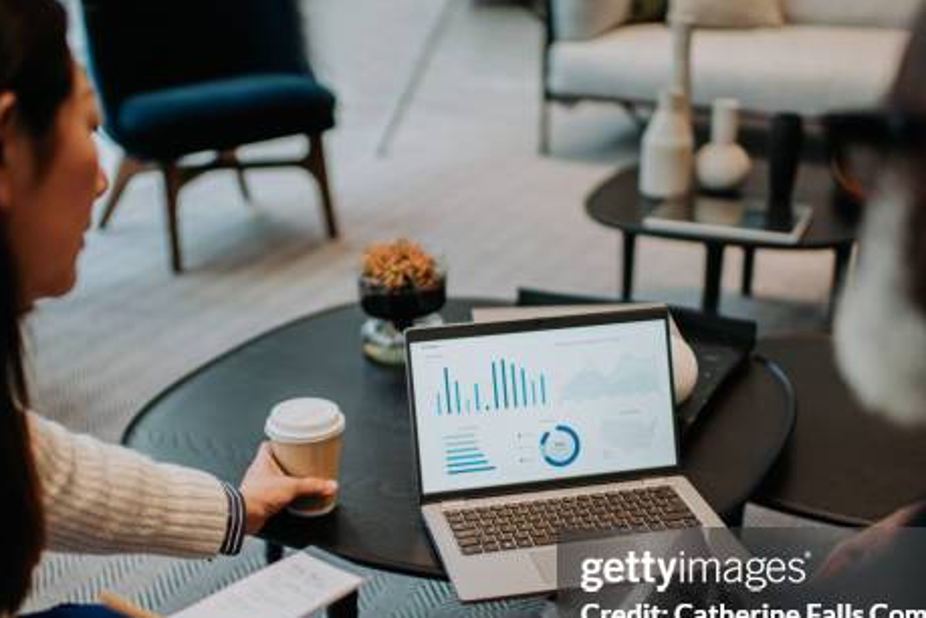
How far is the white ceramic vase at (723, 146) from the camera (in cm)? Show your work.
Edge pixels: (723, 97), (722, 193)
Actual size: about 21.8 cm
Size in pixels = sqrt((723 - 722)^2 + (193 - 97)^2) = 96 px
Focal length: about 1200 px
Depth = focal length * actual size / size in pixels = 1200 * 21.8 / 96 = 272.5 cm
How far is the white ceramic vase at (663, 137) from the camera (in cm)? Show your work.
Edge pixels: (669, 88), (665, 199)
Actual size: about 25.7 cm
Size in pixels = sqrt((669 - 665)^2 + (199 - 88)^2) = 111 px
Depth = focal length * actual size / size in pixels = 1200 * 25.7 / 111 = 277.8 cm
